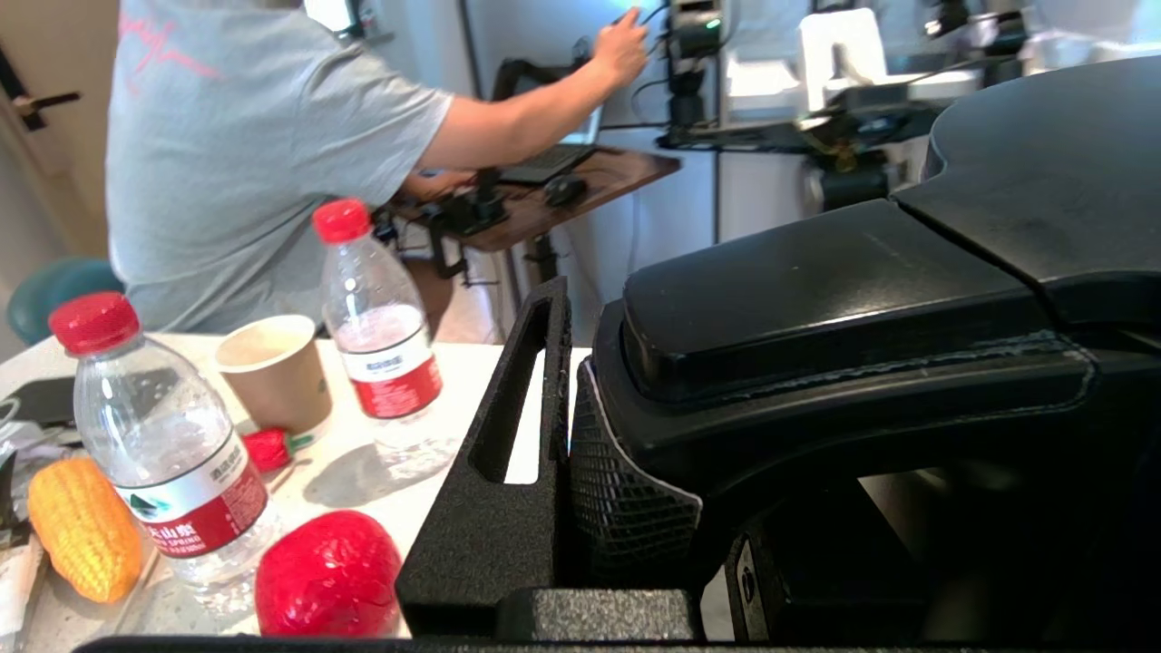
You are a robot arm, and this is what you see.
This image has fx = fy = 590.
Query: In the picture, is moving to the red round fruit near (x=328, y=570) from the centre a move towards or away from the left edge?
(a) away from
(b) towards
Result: b
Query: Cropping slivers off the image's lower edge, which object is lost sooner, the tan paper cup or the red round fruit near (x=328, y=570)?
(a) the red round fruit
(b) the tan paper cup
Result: a
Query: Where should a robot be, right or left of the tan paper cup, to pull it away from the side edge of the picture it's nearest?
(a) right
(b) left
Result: a
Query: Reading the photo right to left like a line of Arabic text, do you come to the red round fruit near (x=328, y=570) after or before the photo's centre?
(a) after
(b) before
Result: a
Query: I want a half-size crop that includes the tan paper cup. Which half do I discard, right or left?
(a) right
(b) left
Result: a
